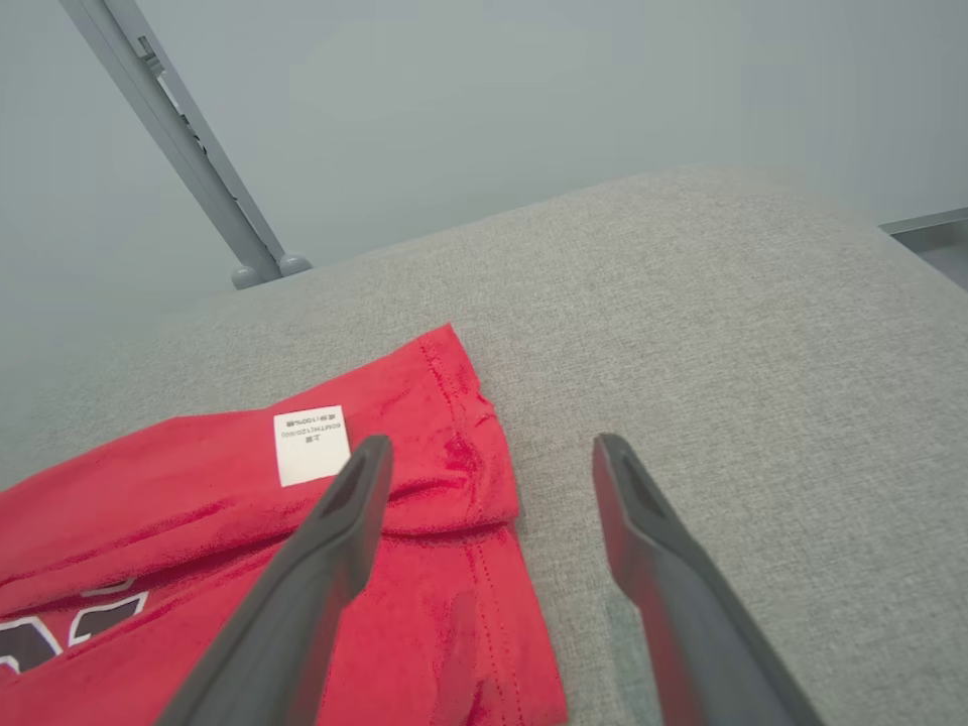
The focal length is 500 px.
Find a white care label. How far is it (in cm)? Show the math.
Location: (310, 432)
Edges: (277, 451), (347, 439)
Span in pixels = sqrt((347 - 277)^2 + (451 - 439)^2) = 71 px
Physical span: about 2.8 cm
Depth = focal length * physical span / span in pixels = 500 * 2.8 / 71 = 19.7 cm
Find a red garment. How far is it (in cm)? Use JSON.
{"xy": [162, 515], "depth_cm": 19.0}
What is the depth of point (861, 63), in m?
0.537
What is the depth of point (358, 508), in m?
0.085
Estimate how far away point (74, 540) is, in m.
0.191
